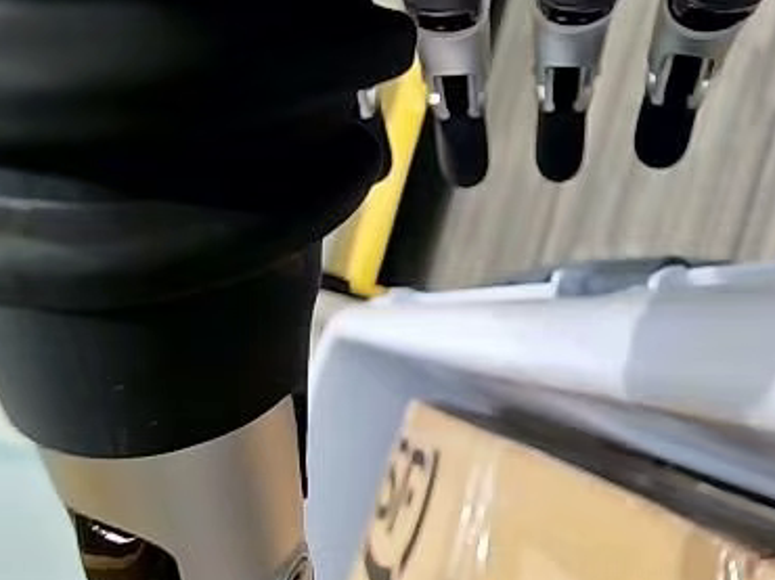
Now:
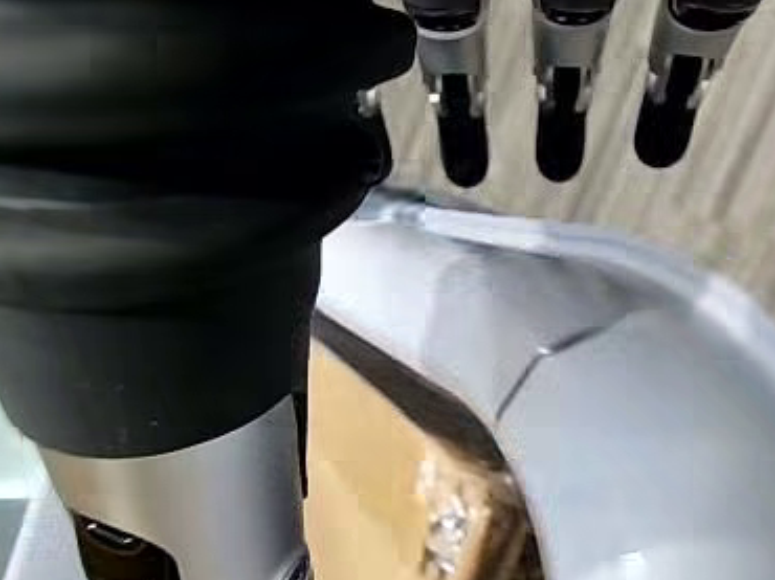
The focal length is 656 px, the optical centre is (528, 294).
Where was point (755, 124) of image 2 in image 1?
out of view
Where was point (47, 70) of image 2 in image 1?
on the gripper
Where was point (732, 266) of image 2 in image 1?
out of view
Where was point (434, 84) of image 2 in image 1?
on the gripper
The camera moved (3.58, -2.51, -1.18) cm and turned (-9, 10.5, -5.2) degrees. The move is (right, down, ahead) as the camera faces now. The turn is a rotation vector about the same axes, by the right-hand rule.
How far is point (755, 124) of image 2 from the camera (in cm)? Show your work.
Match in image 1: out of view, so can't triangulate
Depth by eye: about 57.7 cm
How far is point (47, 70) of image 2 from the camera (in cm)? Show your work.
Match in image 1: it moves with the camera, so can't triangulate
Depth by eye: about 4.5 cm
